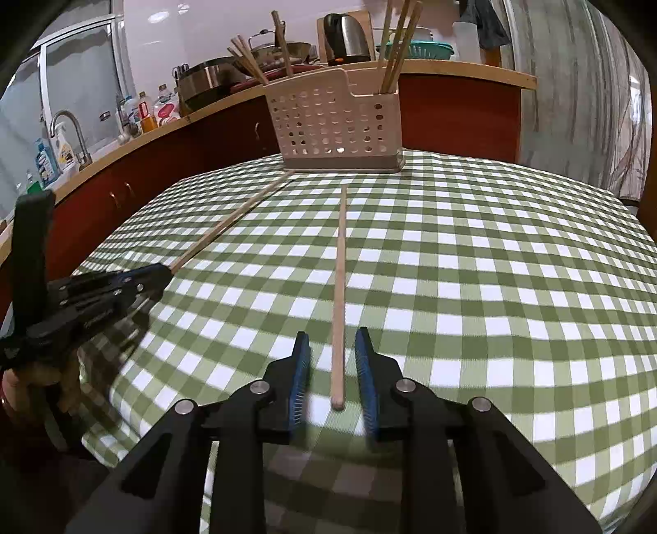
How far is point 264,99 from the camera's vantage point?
61.1 cm

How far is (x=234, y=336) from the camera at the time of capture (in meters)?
0.14

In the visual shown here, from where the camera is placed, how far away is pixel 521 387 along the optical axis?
88mm

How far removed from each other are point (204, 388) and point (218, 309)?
0.06 m

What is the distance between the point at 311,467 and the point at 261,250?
0.564ft

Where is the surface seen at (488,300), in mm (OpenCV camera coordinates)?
(96, 14, 132)

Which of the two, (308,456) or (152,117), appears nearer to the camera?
(308,456)

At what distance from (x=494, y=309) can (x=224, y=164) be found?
975 mm

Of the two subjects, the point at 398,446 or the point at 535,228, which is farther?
the point at 535,228

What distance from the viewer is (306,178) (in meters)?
0.33

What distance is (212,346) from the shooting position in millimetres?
142

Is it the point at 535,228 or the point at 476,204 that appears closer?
the point at 535,228

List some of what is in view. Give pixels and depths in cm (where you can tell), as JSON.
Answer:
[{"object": "holder", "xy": [335, 119], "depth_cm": 27.5}, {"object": "sink tap", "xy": [80, 140]}, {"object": "kettle", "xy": [347, 39]}]

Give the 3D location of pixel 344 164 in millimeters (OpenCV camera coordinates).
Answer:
(19, -152, 317)

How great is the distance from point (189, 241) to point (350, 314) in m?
0.21

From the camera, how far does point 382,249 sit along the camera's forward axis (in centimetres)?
18.5

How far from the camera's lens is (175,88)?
830 millimetres

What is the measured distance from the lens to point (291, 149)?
337mm
